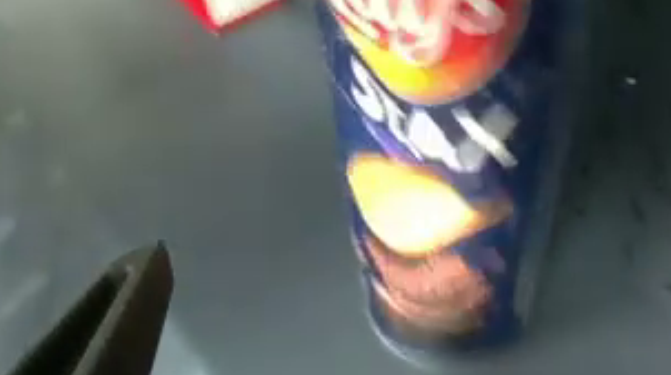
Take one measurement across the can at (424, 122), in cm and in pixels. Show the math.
Real size ~ 6.4 cm
Opposite edges: (338, 122), (567, 122)
Size in the image = 567 - 338 = 229 px
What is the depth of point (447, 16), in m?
0.162
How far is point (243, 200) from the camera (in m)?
0.346
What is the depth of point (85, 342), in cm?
9.8
